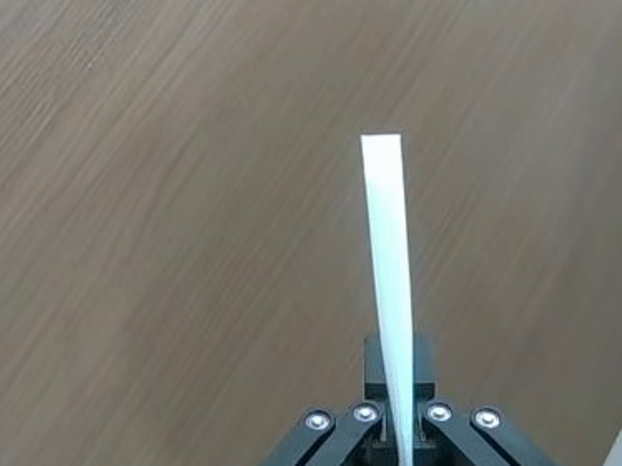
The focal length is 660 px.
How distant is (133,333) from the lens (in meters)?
0.348

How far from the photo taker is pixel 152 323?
35.2cm

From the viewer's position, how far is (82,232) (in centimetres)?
31.6

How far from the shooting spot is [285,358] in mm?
414

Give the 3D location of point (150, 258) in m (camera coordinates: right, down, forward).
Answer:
(-0.080, 0.013, 0.340)

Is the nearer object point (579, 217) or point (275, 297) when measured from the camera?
point (275, 297)

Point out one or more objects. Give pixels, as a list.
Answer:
- straw (388, 270)

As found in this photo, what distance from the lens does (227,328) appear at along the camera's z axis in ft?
1.251

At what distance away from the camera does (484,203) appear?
0.479m

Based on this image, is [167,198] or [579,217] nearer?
[167,198]

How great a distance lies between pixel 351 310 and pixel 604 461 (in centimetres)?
46.7

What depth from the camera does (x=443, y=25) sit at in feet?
1.324

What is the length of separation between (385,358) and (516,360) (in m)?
0.442

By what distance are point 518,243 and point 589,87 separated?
0.140 meters

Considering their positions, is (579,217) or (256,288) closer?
(256,288)

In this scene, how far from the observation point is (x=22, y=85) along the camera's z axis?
281 millimetres

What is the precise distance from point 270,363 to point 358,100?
0.168m

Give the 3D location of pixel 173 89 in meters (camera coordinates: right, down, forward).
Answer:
(-0.065, -0.069, 0.319)
